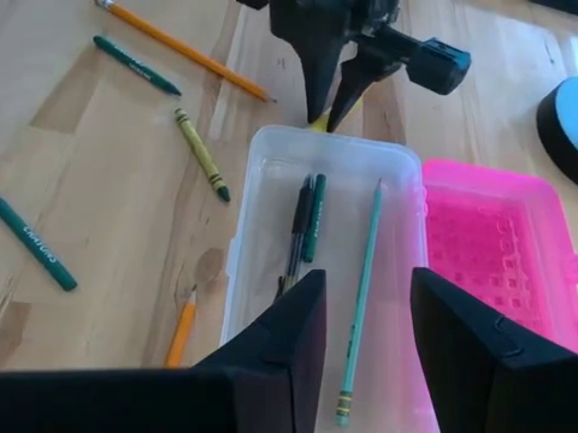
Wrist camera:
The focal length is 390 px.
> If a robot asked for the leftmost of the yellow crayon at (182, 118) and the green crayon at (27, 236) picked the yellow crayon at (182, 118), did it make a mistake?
Yes.
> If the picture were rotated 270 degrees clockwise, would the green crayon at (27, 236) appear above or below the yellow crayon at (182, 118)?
Below.
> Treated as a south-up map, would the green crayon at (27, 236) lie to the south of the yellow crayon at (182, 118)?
No.
